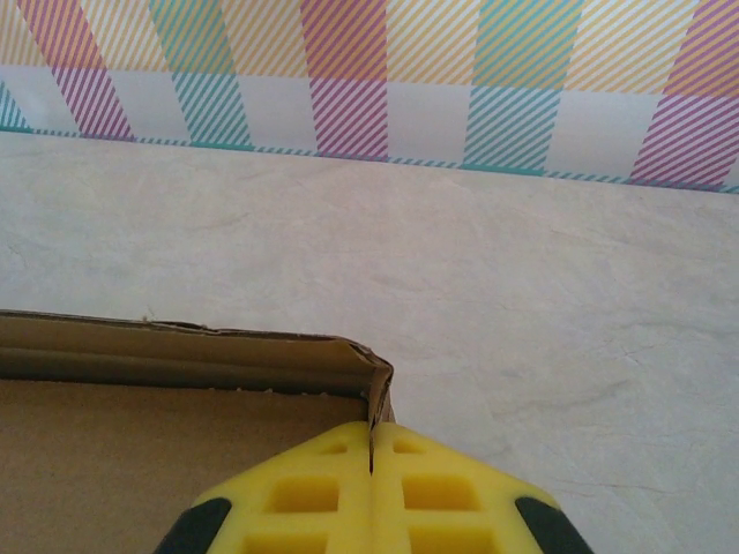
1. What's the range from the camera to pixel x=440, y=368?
approximately 30.9 centimeters
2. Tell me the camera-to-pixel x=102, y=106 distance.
approximately 58.8 centimeters
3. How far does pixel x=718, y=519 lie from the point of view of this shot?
approximately 23.3 centimeters
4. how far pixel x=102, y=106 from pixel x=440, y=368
approximately 56.1 centimeters
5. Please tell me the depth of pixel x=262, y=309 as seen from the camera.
approximately 35.5 centimeters
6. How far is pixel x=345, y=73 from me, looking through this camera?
approximately 48.0 centimeters
